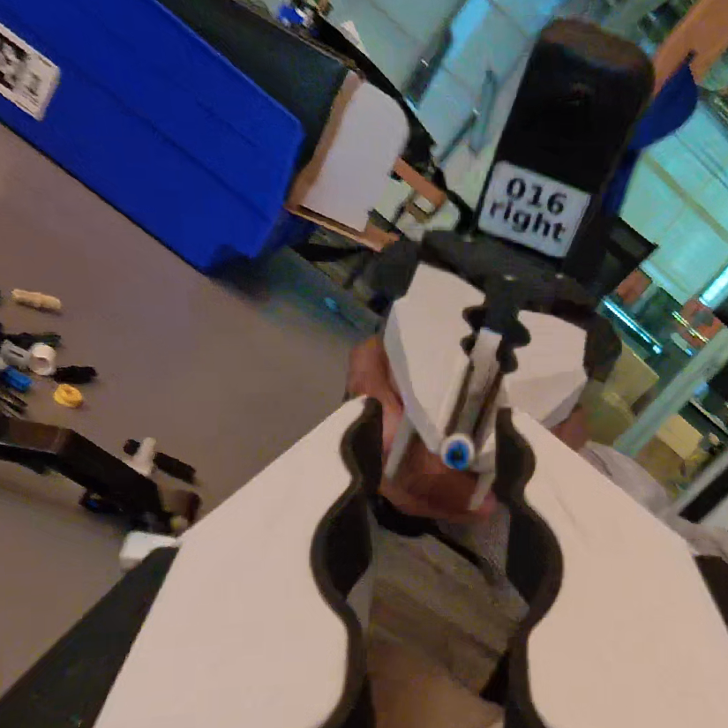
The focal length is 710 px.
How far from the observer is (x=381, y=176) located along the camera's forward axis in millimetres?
484

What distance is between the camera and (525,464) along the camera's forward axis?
114 mm

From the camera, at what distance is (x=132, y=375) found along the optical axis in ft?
0.955

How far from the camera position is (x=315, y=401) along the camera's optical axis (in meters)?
0.389

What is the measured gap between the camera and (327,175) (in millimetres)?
474

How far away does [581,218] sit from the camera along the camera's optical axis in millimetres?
286

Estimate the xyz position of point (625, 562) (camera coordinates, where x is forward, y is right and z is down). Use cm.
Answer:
(8.6, 3.4, 2.6)

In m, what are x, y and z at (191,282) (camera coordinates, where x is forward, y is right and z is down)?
(0.419, -0.091, -0.039)

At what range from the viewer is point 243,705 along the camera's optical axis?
0.231 ft

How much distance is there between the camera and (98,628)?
0.083 meters

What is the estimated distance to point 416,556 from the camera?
313mm
